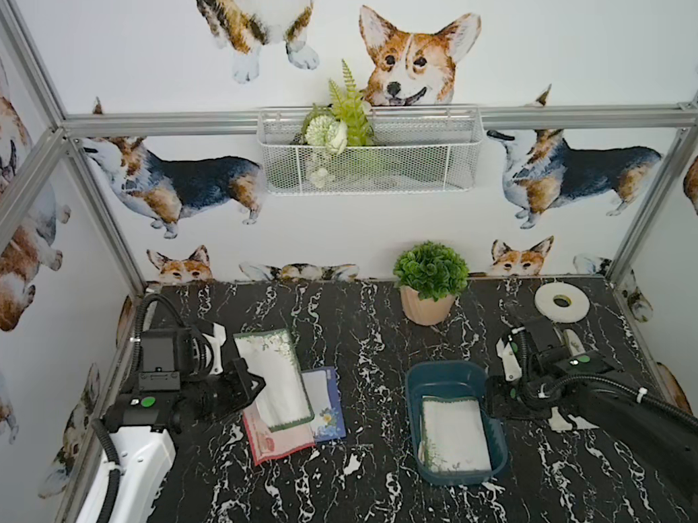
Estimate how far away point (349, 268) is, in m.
1.249
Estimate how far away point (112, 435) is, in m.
0.532
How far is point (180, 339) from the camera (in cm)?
63.6
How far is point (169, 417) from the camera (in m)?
0.555
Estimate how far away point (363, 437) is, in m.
0.975
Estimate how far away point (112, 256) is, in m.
1.151
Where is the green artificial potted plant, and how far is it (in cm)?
(433, 270), 101.8 cm
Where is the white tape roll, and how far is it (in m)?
(544, 302), 1.194 m
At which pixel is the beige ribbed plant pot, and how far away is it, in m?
(427, 311), 1.096 m
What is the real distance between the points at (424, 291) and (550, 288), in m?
0.380
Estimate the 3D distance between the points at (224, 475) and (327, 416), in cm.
22.0
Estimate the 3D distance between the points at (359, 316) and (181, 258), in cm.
45.6
